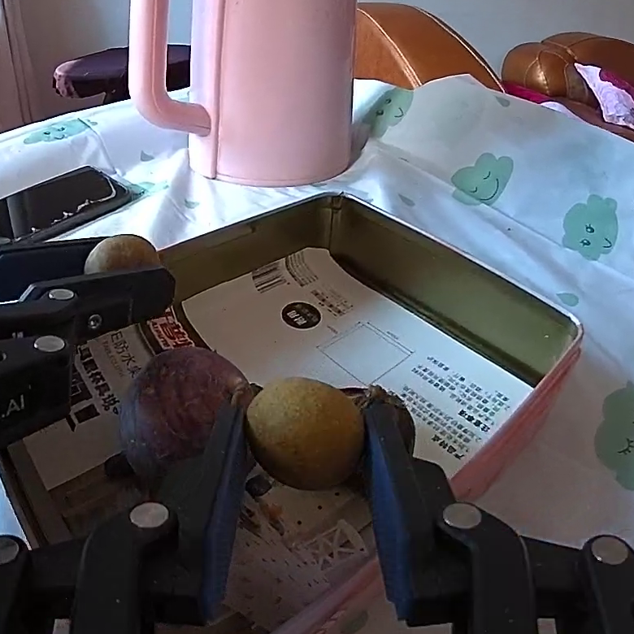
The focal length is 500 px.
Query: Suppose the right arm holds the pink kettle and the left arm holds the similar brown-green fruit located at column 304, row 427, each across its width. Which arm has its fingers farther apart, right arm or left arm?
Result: right arm
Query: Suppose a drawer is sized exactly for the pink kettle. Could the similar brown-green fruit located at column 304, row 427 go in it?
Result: yes
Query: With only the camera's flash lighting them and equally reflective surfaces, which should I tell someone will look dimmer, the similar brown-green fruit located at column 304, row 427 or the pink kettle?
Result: the pink kettle
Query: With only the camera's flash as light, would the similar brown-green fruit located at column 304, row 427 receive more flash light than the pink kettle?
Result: yes
